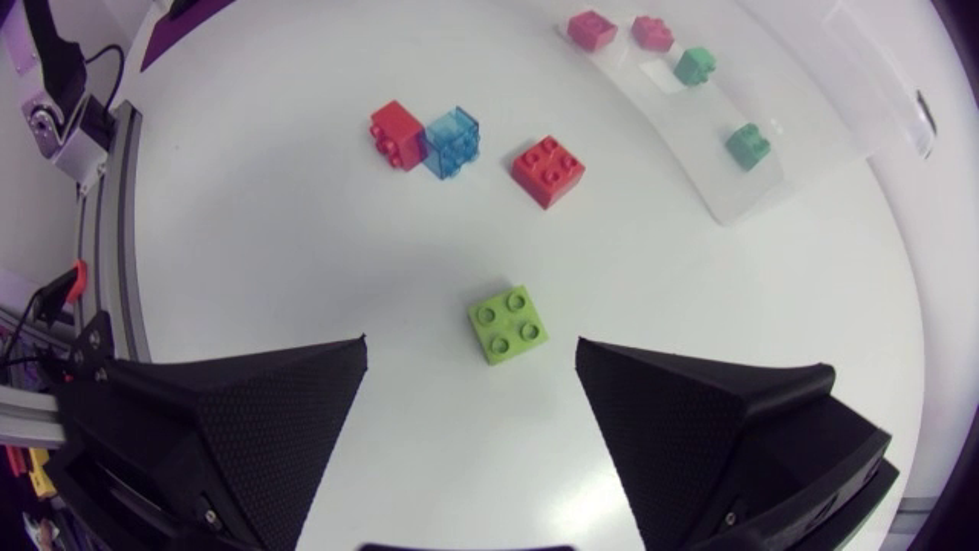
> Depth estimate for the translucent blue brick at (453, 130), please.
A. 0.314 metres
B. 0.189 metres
B. 0.189 metres
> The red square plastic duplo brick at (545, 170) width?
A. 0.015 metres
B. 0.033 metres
B. 0.033 metres
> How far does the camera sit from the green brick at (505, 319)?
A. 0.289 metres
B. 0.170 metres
B. 0.170 metres
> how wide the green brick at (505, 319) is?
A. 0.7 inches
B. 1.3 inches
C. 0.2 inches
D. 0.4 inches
B. 1.3 inches
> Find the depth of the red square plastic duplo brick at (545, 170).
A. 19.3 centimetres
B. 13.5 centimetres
A. 19.3 centimetres
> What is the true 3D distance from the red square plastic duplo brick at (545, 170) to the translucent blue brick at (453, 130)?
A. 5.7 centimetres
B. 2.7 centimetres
A. 5.7 centimetres
